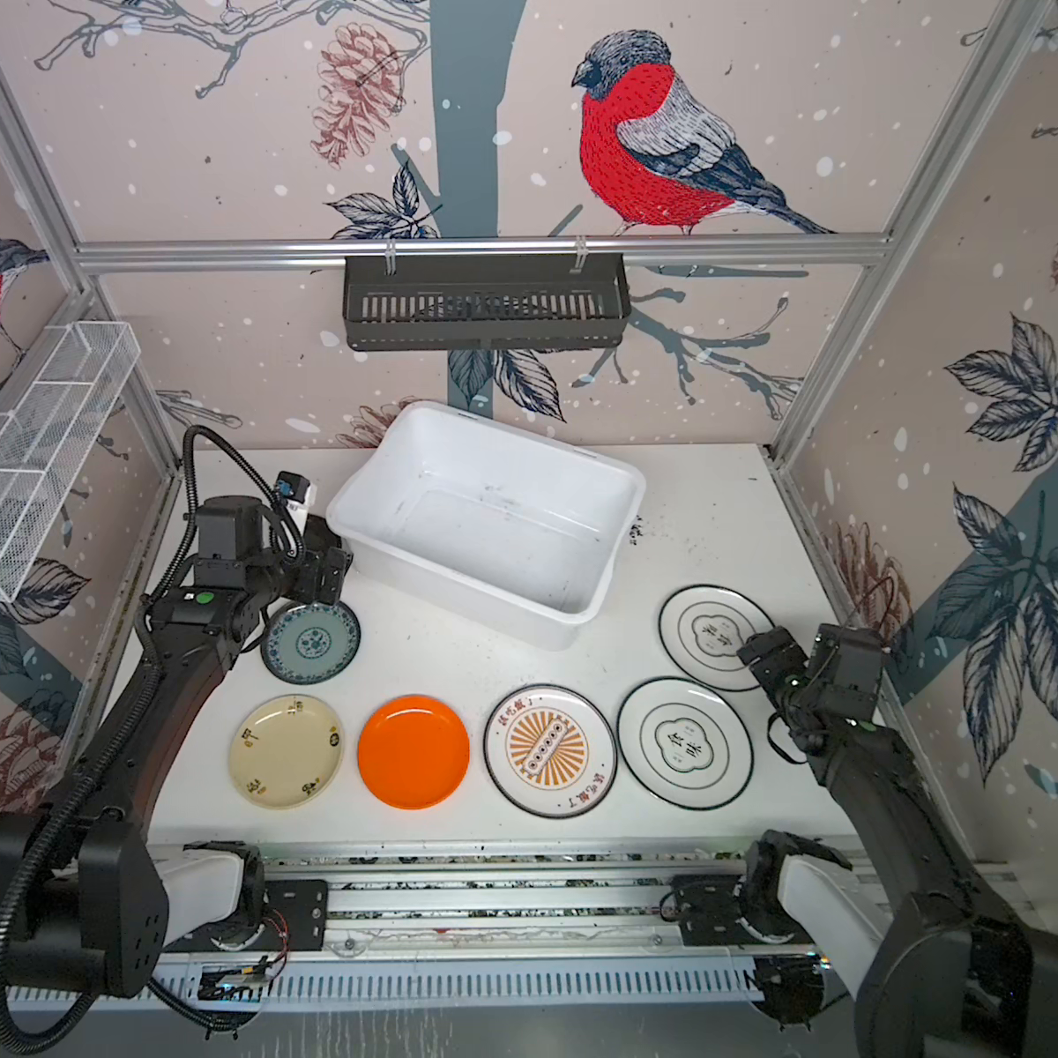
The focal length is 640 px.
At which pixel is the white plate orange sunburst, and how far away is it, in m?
(549, 747), 0.870 m
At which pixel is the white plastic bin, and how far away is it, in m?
(511, 526), 1.128 m
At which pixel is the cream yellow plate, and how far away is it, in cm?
(287, 746), 87.6 cm
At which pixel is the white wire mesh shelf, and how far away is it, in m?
(45, 415), 0.854 m
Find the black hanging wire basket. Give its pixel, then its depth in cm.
(458, 302), 107.1 cm
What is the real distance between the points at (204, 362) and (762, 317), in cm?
95.2
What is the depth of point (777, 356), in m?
1.110
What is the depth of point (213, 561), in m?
0.627
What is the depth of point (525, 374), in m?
1.158
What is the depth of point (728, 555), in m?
1.087
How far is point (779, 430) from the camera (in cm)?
123.1
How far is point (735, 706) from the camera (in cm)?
90.3
